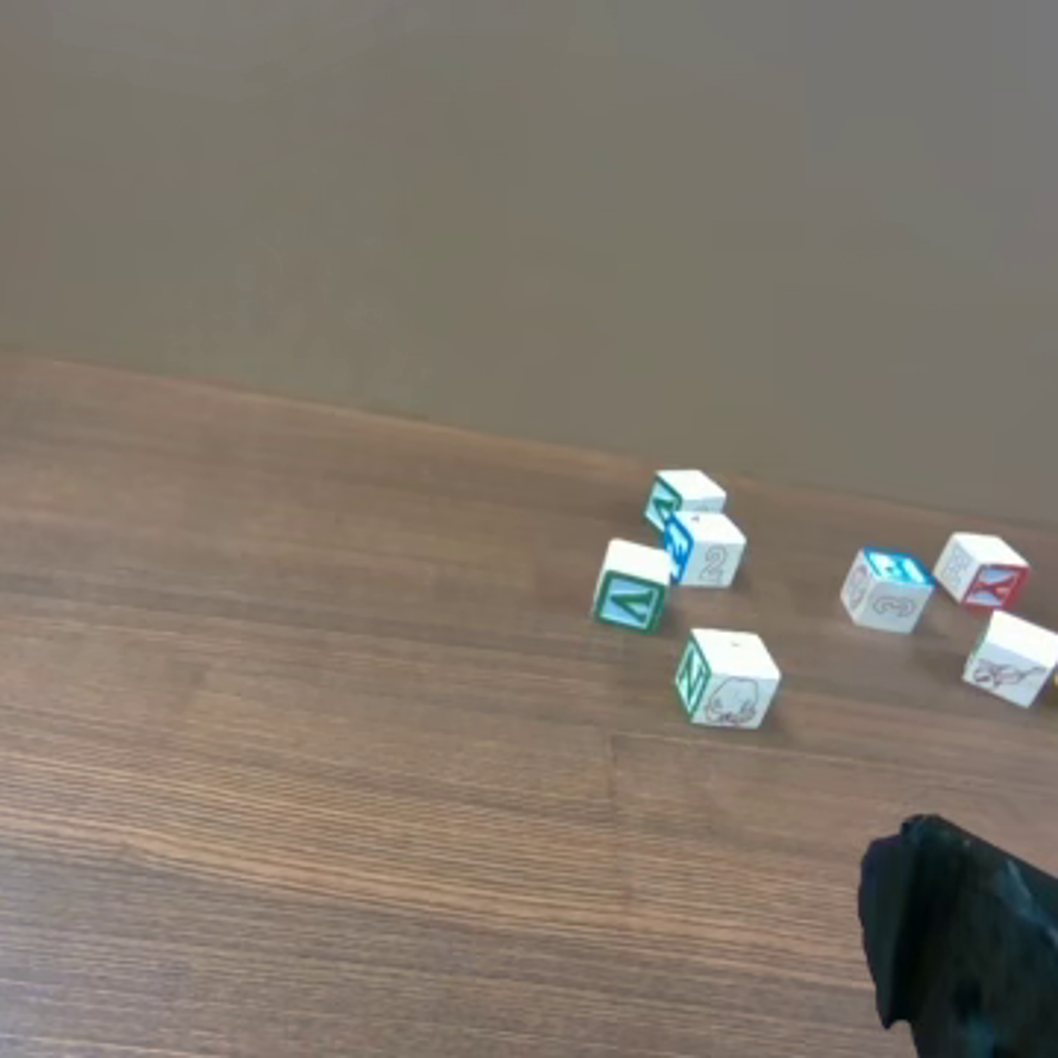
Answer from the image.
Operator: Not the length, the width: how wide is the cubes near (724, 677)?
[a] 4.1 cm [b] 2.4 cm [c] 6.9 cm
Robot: a
